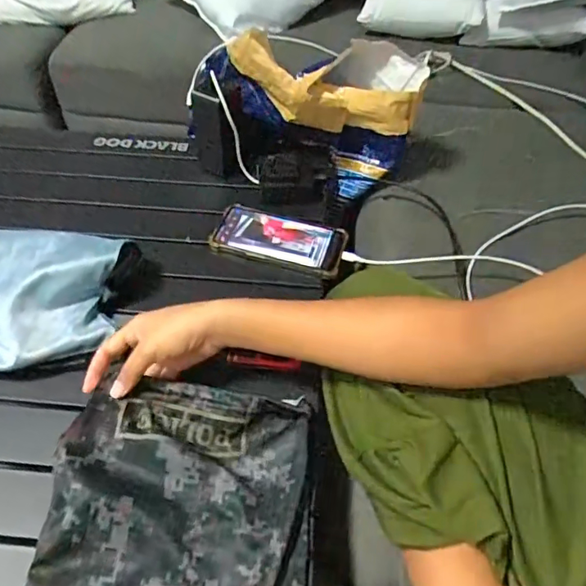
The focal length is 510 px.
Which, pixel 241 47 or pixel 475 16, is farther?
pixel 475 16

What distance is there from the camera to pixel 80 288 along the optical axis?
0.544 metres

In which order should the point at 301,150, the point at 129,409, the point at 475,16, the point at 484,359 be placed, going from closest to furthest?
the point at 484,359 < the point at 129,409 < the point at 301,150 < the point at 475,16

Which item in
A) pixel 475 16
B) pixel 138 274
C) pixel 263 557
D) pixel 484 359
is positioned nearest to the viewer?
pixel 484 359

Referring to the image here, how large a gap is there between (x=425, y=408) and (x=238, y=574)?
0.198 metres

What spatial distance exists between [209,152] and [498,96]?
58.5cm

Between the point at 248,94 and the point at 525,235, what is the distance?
44.2 cm

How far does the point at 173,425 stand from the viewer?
0.487 meters

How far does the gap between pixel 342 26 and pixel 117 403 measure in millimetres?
994

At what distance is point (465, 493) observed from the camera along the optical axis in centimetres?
43.5

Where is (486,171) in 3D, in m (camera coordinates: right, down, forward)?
(0.326, -0.206, 0.858)

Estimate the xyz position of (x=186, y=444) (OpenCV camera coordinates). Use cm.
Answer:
(-9.6, 13.4, 47.4)

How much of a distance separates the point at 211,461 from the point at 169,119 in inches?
34.08

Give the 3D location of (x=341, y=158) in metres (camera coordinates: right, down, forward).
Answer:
(0.074, -0.206, 0.769)

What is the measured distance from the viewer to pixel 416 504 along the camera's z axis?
0.444 metres

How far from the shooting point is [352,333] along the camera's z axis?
1.441ft

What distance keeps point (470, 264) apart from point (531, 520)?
318 mm

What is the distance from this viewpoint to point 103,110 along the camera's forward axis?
1101mm

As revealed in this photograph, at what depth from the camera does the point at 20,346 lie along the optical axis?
506 millimetres

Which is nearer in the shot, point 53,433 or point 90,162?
point 53,433

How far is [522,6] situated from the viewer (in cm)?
97.4

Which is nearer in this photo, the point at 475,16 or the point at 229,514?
the point at 229,514

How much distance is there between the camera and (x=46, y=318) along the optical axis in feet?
1.736
